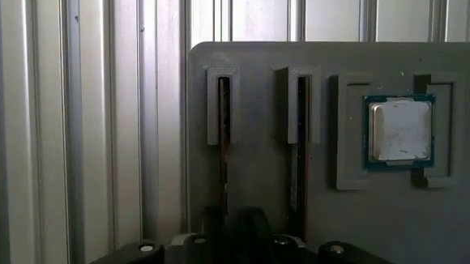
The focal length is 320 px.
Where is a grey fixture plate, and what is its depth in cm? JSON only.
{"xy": [413, 224], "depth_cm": 17.2}
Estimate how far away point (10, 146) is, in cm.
16.8
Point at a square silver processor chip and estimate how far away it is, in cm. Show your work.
Position in the image: (400, 122)
Edges: (400, 98), (400, 162)
Apparent size = 162 - 98 = 64 px
Real size: about 3.2 cm
Distance = focal length * real size / apparent size = 320 * 3.2 / 64 = 16.0 cm
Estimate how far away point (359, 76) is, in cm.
15.9
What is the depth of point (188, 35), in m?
0.168
